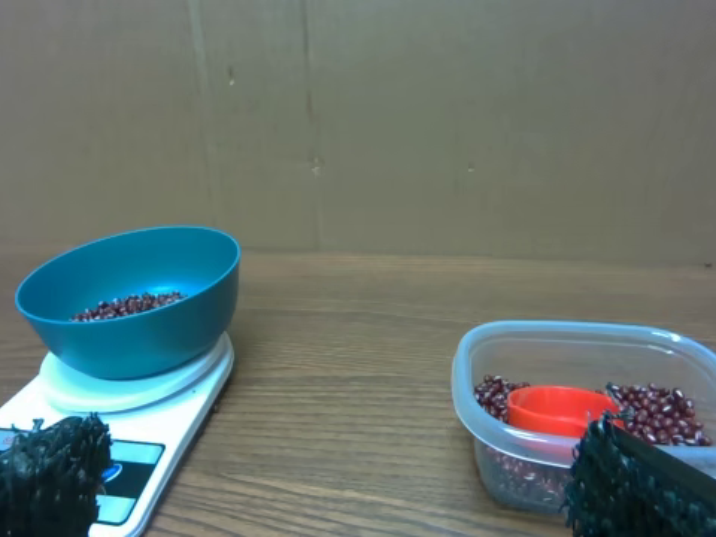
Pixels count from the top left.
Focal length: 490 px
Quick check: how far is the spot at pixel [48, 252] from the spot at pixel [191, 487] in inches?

21.0 inches.

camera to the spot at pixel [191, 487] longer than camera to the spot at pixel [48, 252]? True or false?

False.

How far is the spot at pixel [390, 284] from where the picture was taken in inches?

22.1 inches.

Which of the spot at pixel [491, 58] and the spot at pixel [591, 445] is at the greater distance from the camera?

The spot at pixel [491, 58].

